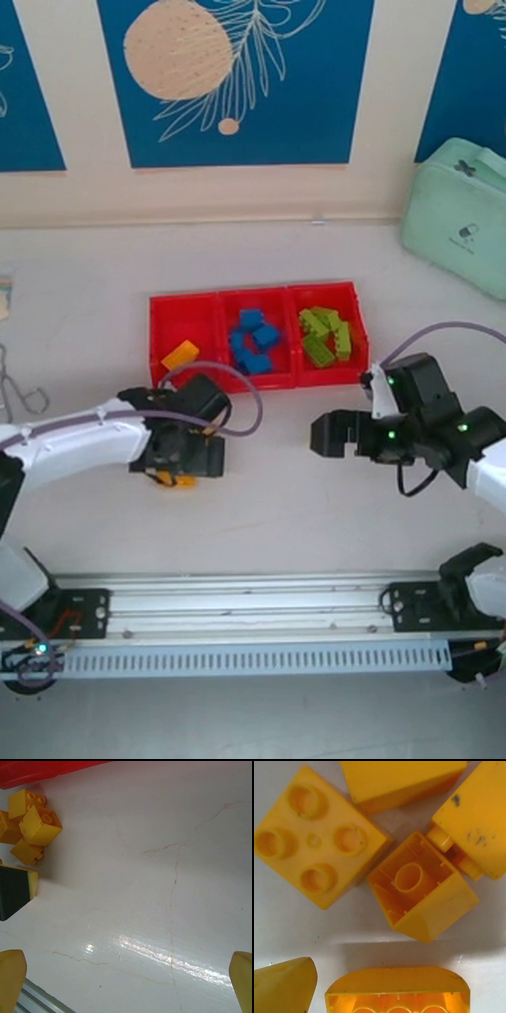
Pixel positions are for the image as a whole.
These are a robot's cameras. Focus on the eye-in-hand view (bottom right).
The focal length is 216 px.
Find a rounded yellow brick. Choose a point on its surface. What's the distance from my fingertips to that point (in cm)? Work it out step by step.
Where the fingertips would meet: at (415, 968), depth ~ 9.4 cm
Rounded yellow brick: at (398, 992), depth ~ 9.5 cm
Ahead = object depth - fingertip depth = 9.5 - 9.4 = 0.1 cm
Right of the fingertips ~ -0.8 cm
Down from the fingertips ~ 1.1 cm
Straight-line distance = sqrt(ahead**2 + right**2 + down**2) = sqrt(0.1**2 + (-0.8)**2 + 1.1**2) = 1.4 cm
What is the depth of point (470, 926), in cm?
11.2
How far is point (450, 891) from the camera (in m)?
0.079
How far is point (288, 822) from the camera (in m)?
0.064
